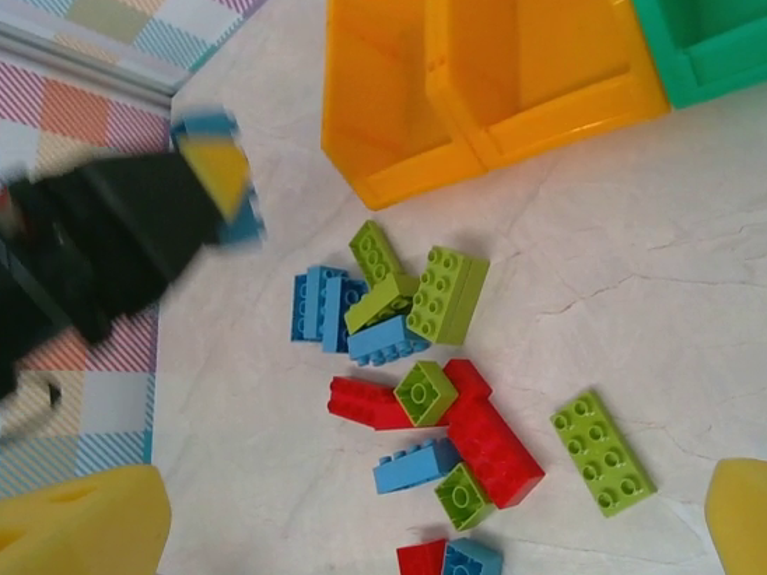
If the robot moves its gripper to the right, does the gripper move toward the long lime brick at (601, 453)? Yep.
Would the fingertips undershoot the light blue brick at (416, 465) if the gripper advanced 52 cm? Nope.
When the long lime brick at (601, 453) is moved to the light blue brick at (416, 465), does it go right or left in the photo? left
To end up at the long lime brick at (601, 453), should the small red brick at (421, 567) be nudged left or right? right
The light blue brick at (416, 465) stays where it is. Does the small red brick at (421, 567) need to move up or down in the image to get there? up
